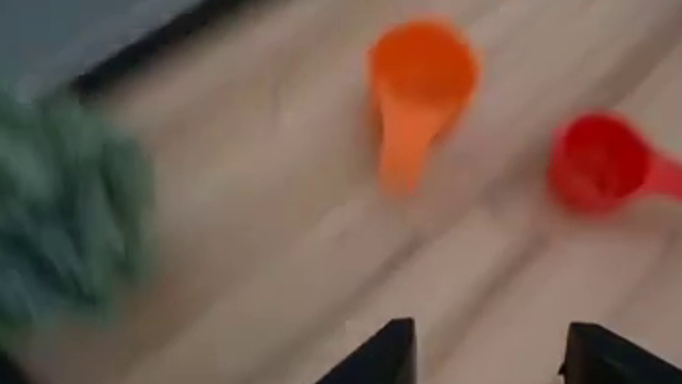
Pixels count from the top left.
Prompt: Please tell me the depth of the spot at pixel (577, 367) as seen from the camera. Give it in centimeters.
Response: 9cm

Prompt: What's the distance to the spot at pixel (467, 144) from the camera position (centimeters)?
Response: 50cm

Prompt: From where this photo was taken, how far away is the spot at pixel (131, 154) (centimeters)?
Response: 38cm

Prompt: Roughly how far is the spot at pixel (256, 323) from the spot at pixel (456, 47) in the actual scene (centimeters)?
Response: 25cm

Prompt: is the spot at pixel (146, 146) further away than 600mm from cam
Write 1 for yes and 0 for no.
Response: 0

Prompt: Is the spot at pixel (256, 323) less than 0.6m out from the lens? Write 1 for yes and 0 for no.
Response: 1

